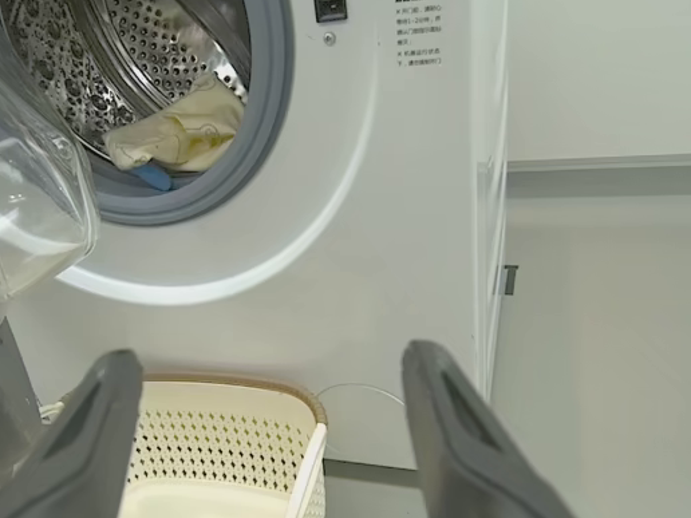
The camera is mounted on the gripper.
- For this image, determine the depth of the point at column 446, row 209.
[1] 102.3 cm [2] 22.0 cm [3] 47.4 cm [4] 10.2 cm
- 3
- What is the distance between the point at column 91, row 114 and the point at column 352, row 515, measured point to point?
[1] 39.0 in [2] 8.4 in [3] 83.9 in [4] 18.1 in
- 4
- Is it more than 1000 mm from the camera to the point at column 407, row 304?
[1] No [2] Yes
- 1
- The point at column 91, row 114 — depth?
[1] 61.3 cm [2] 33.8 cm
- 1
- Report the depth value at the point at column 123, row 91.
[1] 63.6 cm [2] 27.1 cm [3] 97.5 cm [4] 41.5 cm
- 1
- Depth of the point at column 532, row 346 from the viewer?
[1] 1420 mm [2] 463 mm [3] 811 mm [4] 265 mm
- 3
